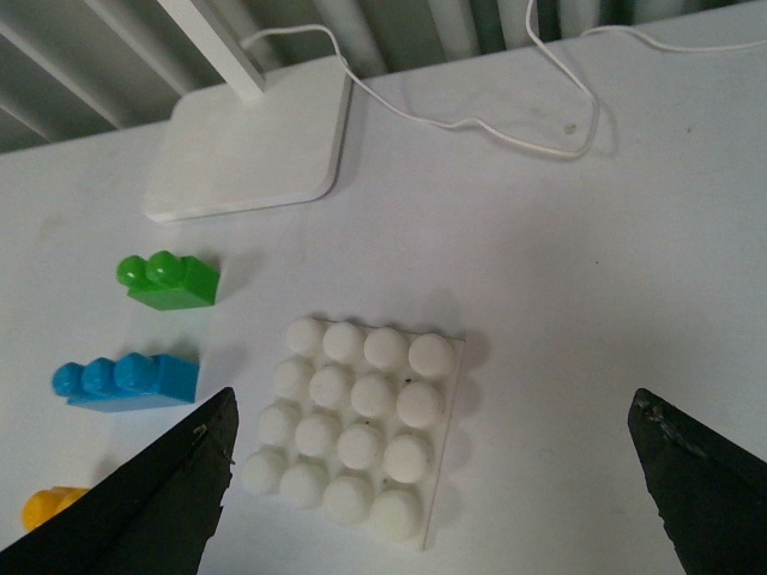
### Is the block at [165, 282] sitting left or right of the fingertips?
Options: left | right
left

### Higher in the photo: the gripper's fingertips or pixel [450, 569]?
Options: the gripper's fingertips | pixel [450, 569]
the gripper's fingertips

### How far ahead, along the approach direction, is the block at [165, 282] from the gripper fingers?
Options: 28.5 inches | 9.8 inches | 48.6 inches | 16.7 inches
9.8 inches

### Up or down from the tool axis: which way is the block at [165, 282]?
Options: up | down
down

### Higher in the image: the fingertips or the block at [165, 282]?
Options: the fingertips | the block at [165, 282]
the block at [165, 282]

